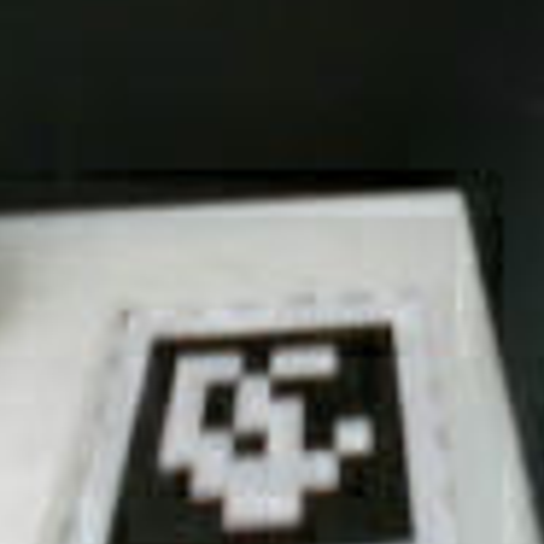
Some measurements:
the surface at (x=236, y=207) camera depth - 10cm
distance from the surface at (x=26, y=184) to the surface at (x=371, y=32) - 4cm
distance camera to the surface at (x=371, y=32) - 10cm
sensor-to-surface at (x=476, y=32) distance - 10cm
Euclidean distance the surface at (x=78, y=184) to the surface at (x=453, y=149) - 4cm
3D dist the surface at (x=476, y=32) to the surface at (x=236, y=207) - 3cm
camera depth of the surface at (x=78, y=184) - 10cm
